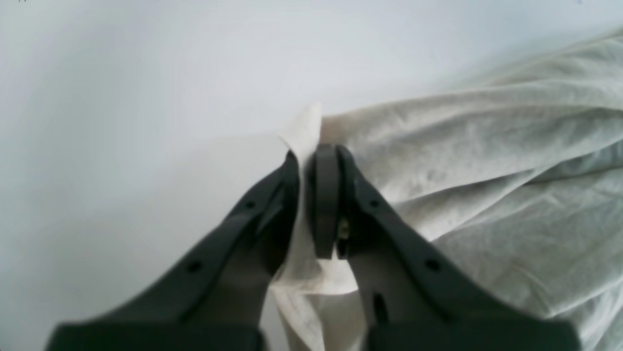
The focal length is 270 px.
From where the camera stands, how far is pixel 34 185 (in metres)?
0.189

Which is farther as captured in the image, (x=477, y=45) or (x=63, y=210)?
(x=63, y=210)

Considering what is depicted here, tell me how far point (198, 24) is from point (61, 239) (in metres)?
0.181

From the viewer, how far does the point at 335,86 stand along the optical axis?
0.485ft

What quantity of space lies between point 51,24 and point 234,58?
139 mm

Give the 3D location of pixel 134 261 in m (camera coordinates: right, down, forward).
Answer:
(-0.124, 0.056, 0.178)

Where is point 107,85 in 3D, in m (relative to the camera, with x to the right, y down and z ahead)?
(-0.137, -0.061, 0.172)

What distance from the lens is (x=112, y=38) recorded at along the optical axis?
0.553 ft

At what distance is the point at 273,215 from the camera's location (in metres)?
0.084

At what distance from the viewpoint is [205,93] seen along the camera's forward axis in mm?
160

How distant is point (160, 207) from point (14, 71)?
0.152 metres

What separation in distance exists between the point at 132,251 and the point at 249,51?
0.499ft

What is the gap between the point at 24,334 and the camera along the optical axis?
0.668 feet

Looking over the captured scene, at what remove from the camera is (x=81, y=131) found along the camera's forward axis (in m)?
0.178

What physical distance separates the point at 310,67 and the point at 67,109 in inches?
6.71

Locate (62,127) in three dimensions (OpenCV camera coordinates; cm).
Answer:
(-17.7, -3.5, 18.1)

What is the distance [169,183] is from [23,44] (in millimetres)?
151

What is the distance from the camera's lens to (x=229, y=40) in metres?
0.156

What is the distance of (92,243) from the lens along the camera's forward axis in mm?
184
